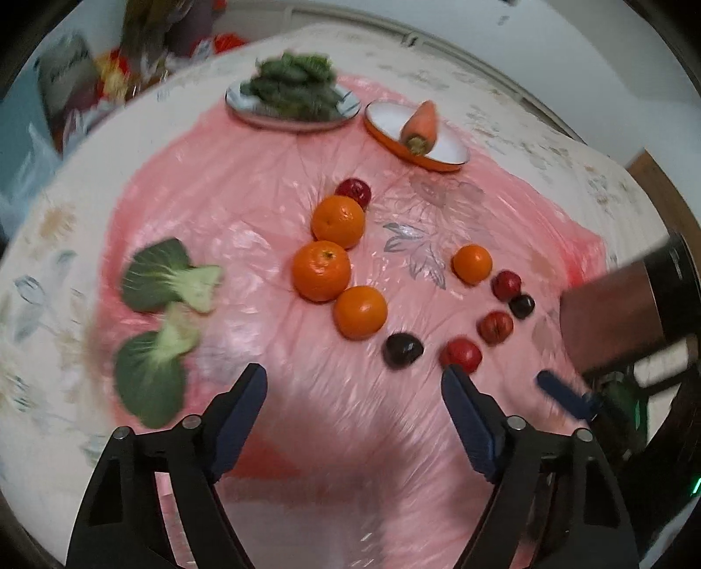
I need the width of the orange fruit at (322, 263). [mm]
41 millimetres
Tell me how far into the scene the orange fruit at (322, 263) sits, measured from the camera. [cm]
17.9 centimetres
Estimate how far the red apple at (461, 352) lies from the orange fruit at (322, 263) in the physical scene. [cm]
11.9 centimetres
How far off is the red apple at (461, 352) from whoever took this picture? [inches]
7.3 inches
